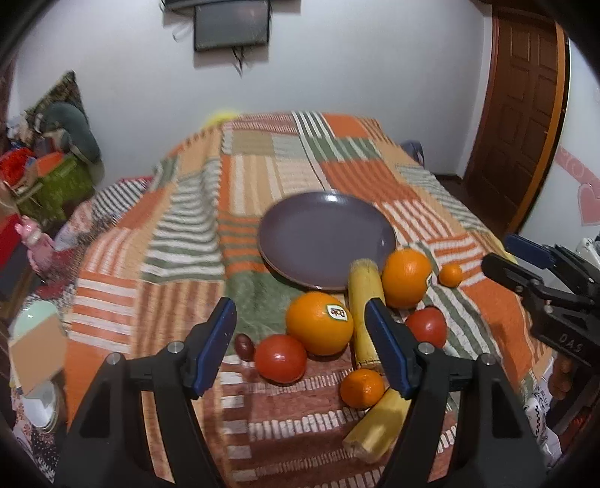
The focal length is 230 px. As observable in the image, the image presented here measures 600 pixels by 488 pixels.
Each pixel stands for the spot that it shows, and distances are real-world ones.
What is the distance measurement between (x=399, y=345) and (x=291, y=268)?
207mm

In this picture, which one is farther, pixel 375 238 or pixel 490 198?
pixel 490 198

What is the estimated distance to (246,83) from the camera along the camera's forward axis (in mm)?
1025

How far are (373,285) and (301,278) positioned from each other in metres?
0.084

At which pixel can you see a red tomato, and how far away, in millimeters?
[280,359], 168 millimeters

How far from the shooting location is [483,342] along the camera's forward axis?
179 mm

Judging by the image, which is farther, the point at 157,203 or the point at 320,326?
the point at 157,203

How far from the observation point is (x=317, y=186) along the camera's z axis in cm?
42.9

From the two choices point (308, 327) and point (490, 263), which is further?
point (308, 327)

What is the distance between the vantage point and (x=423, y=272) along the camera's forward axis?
0.205 m

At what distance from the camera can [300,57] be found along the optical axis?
0.985 metres

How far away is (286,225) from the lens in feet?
1.087

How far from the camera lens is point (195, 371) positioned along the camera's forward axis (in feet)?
0.205

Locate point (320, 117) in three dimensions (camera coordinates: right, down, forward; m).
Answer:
(0.061, -0.393, 0.649)

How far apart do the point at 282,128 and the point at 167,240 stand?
42.7cm

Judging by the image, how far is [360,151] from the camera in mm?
552

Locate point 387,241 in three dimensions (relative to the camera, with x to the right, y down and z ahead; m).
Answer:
(0.119, -0.001, 0.303)

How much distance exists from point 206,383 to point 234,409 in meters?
0.125

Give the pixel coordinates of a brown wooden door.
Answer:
(521, 124)
